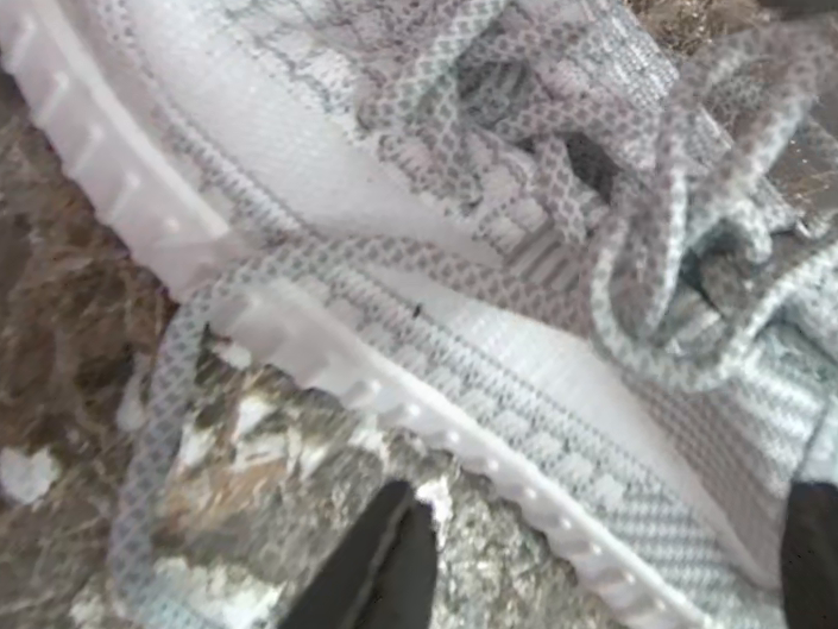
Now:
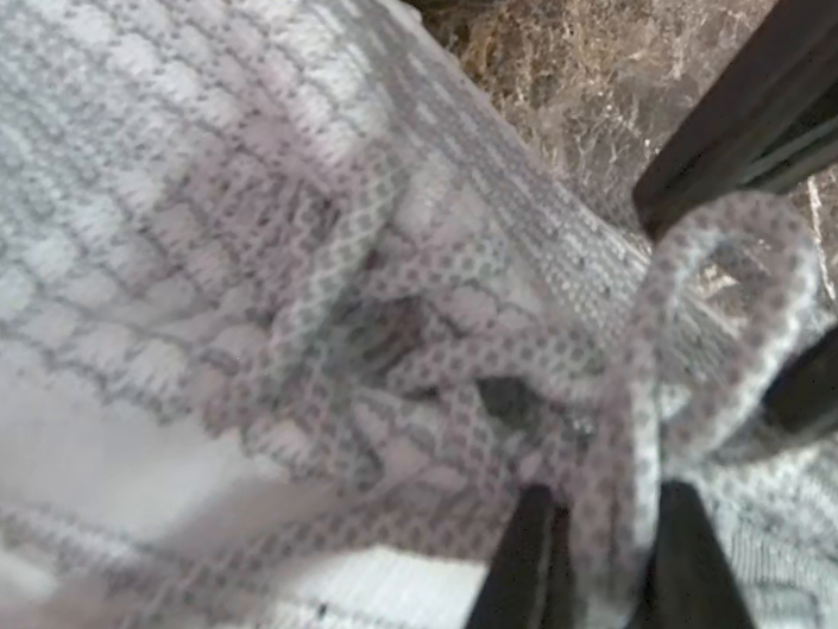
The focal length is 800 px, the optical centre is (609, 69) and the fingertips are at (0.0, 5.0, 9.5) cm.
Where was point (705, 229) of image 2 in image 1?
[736, 50]
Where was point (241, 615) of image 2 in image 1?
[355, 296]
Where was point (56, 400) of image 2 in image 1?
[259, 69]
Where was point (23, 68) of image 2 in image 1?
out of view
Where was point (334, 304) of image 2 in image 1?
[463, 56]
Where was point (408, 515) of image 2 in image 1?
[498, 245]
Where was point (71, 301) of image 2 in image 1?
[274, 15]
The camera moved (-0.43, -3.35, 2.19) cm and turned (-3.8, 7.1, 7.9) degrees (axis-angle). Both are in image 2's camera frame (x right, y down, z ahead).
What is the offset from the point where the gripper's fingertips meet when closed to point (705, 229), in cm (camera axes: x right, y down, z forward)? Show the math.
In image 1: (736, 50)
Lens distortion: small
With the camera's turn undone = (736, 50) rotated by (3.8, -7.1, -7.9) degrees = (629, -13)
Parallax in y = -13 - 229 = -242 px
Pixels from centre = -13 - 69 = -82 px
Depth = (focal length × move down - pixels from centre × move ahead) / parallax = (800 × (-3.35) - (-82) × 2.19) / (-242) = (-2680 - (-179.58)) / (-242) = -2500.42 / (-242) = 10.3 cm
Right of the camera ≈ 1.2 cm
Down from the camera ≈ 1.9 cm
Offset = (right, down, depth) - fingertips = (1.2, 1.9, 10.3) - (0.0, 5.0, 9.5) = (1.2, -3.1, 0.8) cm
Is that point where the fingertips would close? no
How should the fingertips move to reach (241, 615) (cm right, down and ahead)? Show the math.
In image 1: (355, 296)
Lens distortion: small
With the camera's turn undone = (355, 296) rotated by (3.8, -7.1, -7.9) degrees = (279, 289)
Parallax in y = 289 - 615 = -326 px
Pixels from centre = 289 - 69 = 220 px
Depth = (focal length × move down - pixels from centre × move ahead) / parallax = (800 × (-3.35) - 220 × 2.19) / (-326) = (-2680 - 481.8) / (-326) = -3161.8 / (-326) = 9.7 cm
Right of the camera ≈ -4.5 cm
Down from the camera ≈ 6.2 cm
Offset = (right, down, depth) - fingertips = (-4.5, 6.2, 9.7) - (0.0, 5.0, 9.5) = (-4.5, 1.2, 0.2) cm
Is that point where the fingertips would close? maybe
